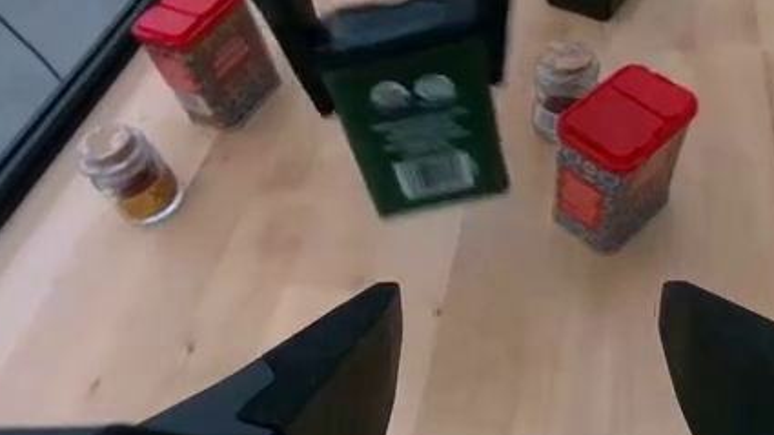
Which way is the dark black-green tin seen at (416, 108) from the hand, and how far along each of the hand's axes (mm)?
Left by 30 millimetres, up by 19 millimetres and forward by 114 millimetres
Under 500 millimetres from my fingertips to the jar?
Yes
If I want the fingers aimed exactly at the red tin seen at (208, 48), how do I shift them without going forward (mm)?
Left by 177 millimetres and up by 27 millimetres
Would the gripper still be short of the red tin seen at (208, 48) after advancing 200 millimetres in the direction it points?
Yes
